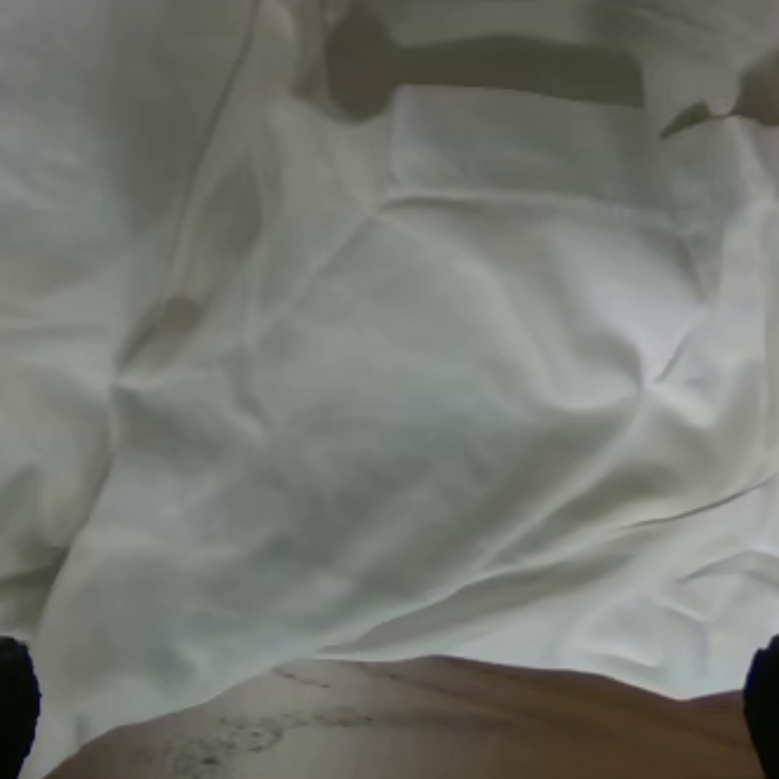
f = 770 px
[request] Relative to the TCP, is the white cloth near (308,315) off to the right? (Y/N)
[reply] N
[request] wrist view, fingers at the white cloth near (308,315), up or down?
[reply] up
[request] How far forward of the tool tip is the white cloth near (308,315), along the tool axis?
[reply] approx. 0.093 m
